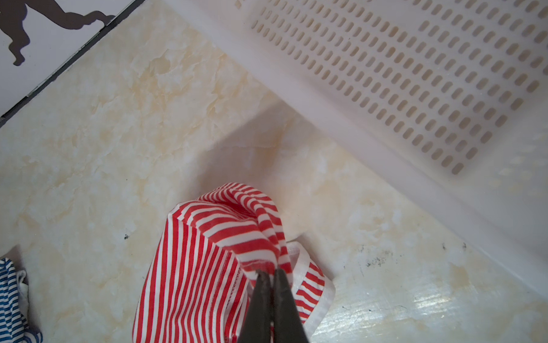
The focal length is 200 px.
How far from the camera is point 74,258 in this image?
32.8 centimetres

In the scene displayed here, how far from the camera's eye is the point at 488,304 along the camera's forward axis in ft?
0.577

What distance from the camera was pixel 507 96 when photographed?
0.171 meters

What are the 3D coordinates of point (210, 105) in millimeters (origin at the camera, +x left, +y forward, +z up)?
(81, 258, 79)

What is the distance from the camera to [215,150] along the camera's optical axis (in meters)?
0.255

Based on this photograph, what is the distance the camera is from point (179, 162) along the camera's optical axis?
10.68 inches

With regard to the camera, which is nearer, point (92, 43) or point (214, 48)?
point (214, 48)

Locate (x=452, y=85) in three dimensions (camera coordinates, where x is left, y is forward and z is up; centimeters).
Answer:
(-16.0, 18.1, 7.2)

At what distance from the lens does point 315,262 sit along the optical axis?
0.715 feet

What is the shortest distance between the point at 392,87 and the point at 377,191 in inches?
3.72

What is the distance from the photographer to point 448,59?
18.2 centimetres

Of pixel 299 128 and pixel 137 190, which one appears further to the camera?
pixel 137 190

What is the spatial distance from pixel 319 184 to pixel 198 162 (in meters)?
0.154

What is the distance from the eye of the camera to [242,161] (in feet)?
0.801

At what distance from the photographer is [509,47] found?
0.549ft

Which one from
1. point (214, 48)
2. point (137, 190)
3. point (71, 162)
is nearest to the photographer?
point (214, 48)

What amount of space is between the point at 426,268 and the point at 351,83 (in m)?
0.178

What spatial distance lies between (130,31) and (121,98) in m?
0.097

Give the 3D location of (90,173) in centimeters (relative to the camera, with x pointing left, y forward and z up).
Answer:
(29.2, 32.3, -0.2)

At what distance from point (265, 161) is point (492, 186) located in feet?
0.675

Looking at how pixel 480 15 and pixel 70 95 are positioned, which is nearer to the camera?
pixel 480 15

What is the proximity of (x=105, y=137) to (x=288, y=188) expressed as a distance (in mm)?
298

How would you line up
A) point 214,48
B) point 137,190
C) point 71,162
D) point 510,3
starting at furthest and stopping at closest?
point 71,162 > point 137,190 > point 214,48 > point 510,3
